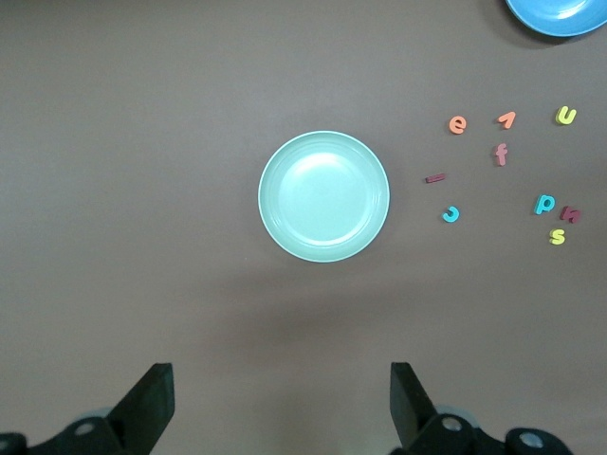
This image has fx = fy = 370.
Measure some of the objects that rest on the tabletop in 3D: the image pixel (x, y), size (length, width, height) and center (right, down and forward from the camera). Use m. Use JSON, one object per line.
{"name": "blue plate", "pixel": [323, 196], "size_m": [0.194, 0.191, 0.021], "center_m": [0.031, -0.046, 0.569]}

